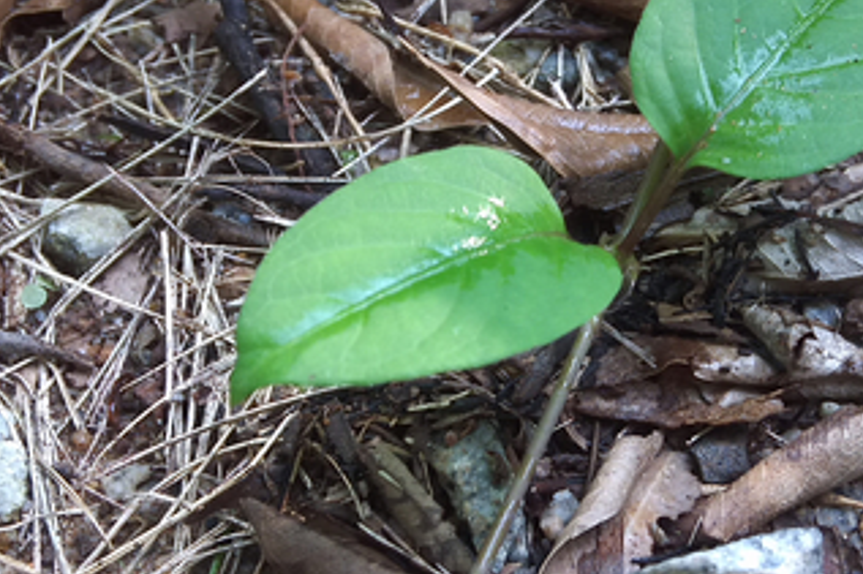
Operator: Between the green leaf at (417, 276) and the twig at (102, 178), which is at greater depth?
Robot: The twig.
